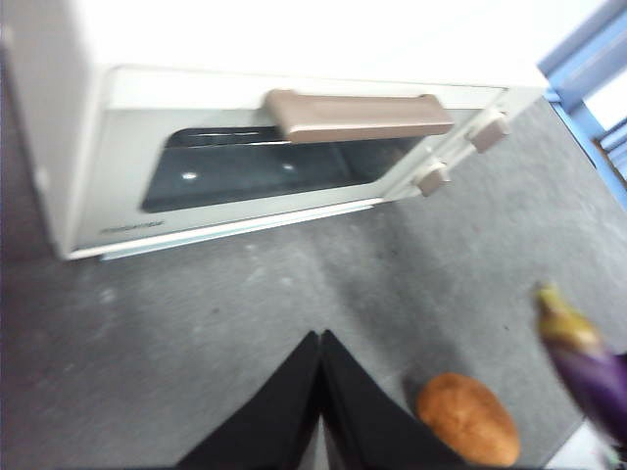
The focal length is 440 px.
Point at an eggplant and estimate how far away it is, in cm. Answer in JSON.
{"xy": [593, 372], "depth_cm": 26.4}
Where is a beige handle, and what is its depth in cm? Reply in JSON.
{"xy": [308, 117], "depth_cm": 22.3}
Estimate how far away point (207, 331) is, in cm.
34.7
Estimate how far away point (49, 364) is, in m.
0.286
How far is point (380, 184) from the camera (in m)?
0.434
